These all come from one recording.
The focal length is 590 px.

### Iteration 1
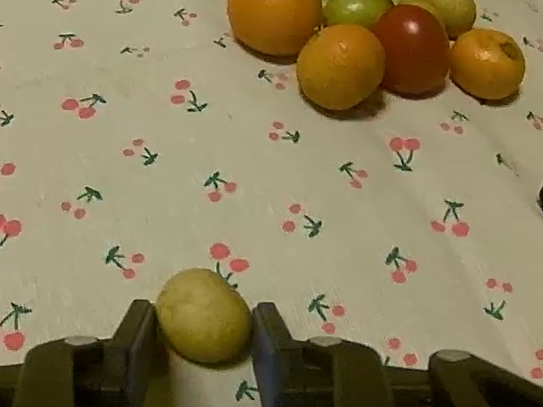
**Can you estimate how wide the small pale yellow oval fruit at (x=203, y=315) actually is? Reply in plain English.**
Approximately 0.9 in.


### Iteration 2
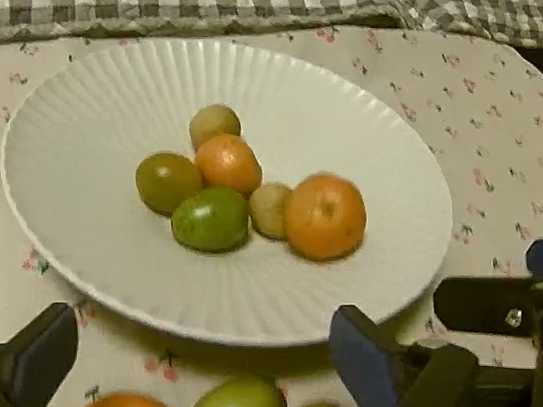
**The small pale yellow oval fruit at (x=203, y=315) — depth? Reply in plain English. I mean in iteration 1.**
Roughly 5.7 in.

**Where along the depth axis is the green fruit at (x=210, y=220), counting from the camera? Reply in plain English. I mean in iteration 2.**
Maybe 10.1 in.

